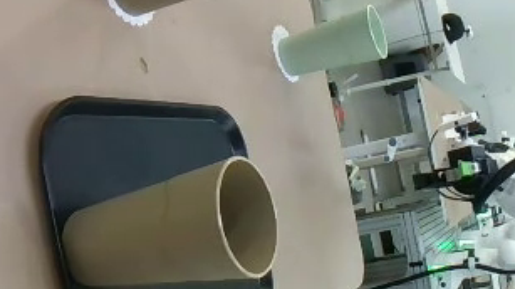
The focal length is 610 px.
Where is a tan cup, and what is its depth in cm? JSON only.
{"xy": [170, 224], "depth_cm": 41.0}
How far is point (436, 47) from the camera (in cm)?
326.9
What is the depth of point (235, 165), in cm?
42.8
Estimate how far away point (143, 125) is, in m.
0.560
